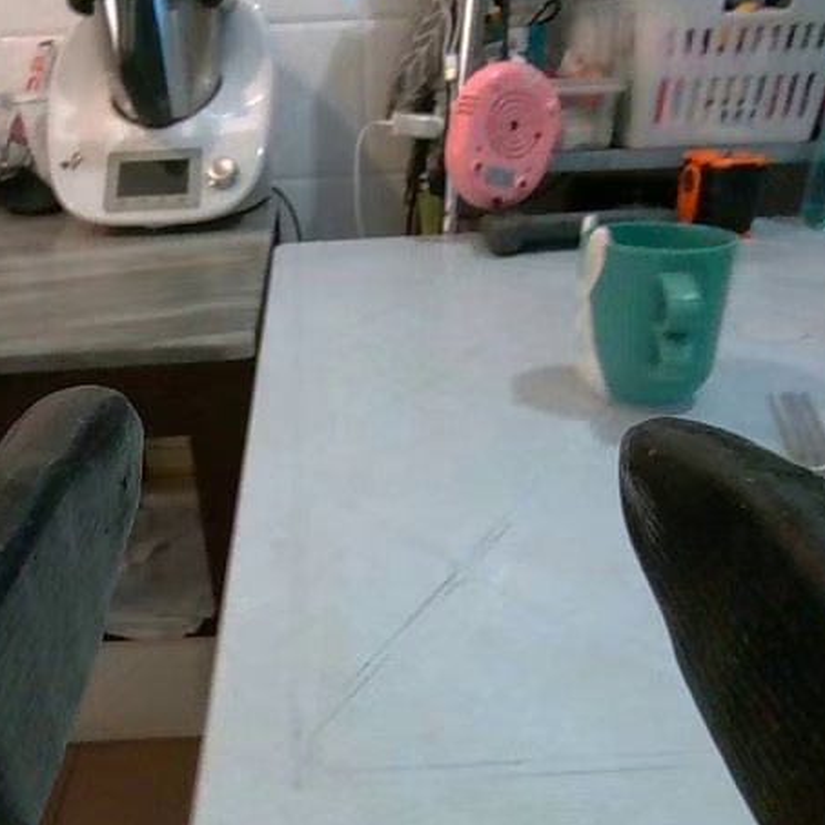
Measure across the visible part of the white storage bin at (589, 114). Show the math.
Physical size ≈ 7.5 cm
Edge pixels: (589, 79), (589, 146)
Size in pixels = 146 - 79 = 67 px
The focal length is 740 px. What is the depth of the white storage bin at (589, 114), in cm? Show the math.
Distance = focal length · physical size / size in pixels = 740 · 7.5 / 67 = 82.8 cm
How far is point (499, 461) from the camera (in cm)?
37.9
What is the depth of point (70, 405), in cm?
9.1
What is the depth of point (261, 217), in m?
0.99
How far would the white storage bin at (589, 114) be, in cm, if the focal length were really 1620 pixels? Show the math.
Distance = focal length · physical size / size in pixels = 1620 · 7.5 / 67 = 181.3 cm
